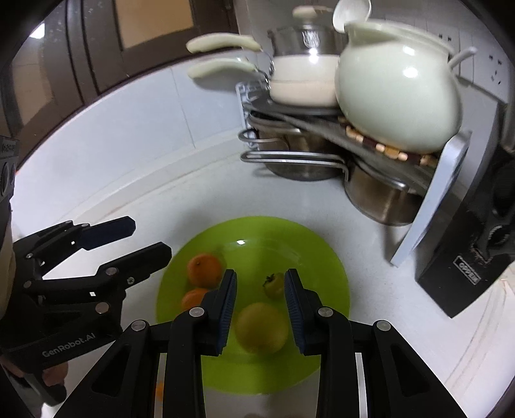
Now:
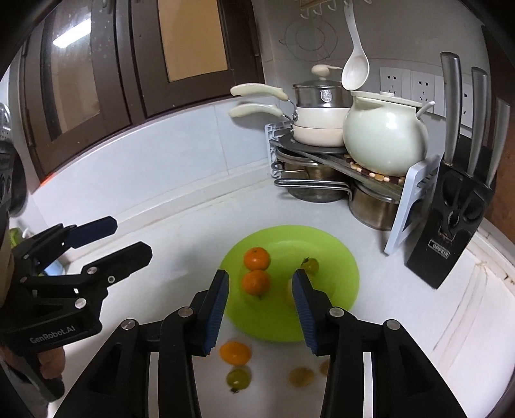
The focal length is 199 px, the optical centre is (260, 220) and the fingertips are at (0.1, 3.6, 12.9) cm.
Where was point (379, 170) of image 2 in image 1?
[391, 141]
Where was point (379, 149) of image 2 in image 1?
[392, 110]
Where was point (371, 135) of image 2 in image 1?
[378, 86]
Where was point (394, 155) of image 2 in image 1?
[414, 119]
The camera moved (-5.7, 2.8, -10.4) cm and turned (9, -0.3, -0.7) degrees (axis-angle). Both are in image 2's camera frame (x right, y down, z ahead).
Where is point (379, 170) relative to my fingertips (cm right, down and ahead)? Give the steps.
Match in image 1: (391, 141)
Lens distortion: too large to triangulate
Estimated depth ≈ 26.5 cm
Right of the camera ≈ 18.8 cm
Down from the camera ≈ -8.0 cm
From the fingertips = (right, down, depth) − fingertips = (18.8, -8.0, 26.5) − (0.1, 3.6, 12.9) = (18.7, -11.6, 13.6) cm
Between the fingers? no
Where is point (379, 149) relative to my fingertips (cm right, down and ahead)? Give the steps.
Match in image 1: (392, 110)
Lens distortion: too large to triangulate
Estimated depth ≈ 24.0 cm
Right of the camera ≈ 17.6 cm
Down from the camera ≈ -10.4 cm
From the fingertips = (right, down, depth) − fingertips = (17.6, -10.4, 24.0) − (0.1, 3.6, 12.9) = (17.5, -14.0, 11.1) cm
Between the fingers? no
